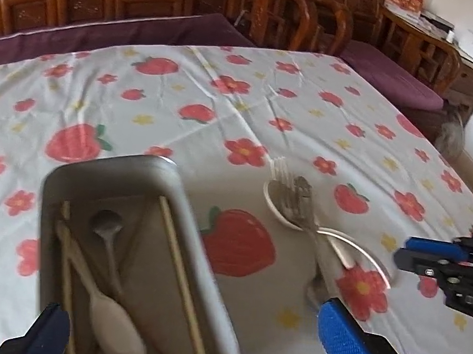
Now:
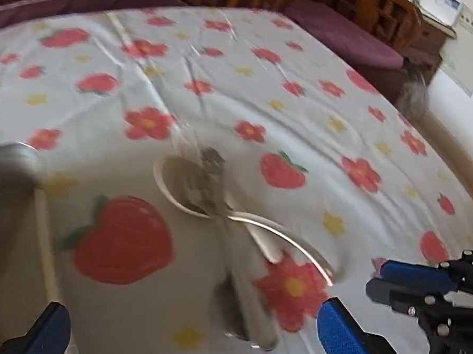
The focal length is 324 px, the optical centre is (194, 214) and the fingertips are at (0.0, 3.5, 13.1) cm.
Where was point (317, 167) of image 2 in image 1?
[376, 198]
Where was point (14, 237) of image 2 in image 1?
[141, 234]
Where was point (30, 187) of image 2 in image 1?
[156, 194]
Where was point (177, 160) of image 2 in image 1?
[277, 184]
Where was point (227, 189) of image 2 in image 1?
[314, 210]
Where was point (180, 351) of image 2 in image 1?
[284, 328]
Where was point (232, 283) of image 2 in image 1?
[323, 280]
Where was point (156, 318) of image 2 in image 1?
[265, 303]
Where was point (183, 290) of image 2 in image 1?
[284, 283]
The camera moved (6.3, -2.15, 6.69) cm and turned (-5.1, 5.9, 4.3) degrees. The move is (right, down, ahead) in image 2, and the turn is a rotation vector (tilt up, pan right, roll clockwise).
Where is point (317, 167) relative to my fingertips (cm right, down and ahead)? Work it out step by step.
In image 1: (376, 198)
Lens distortion: too large to triangulate
Estimated depth ≈ 32.5 cm
Right of the camera ≈ 13.0 cm
Down from the camera ≈ -5.0 cm
Offset = (right, down, depth) − fingertips = (13.0, -5.0, 32.5) − (0.0, 3.5, 13.1) = (13.0, -8.5, 19.4) cm
Between the fingers? no
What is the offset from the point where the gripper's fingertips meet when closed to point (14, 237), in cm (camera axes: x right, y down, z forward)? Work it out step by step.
In image 1: (141, 234)
Lens distortion: too large to triangulate
Estimated depth ≈ 22.6 cm
Right of the camera ≈ -14.2 cm
Down from the camera ≈ 1.8 cm
Offset = (right, down, depth) − fingertips = (-14.2, 1.8, 22.6) − (0.0, 3.5, 13.1) = (-14.2, -1.7, 9.5) cm
Between the fingers? no
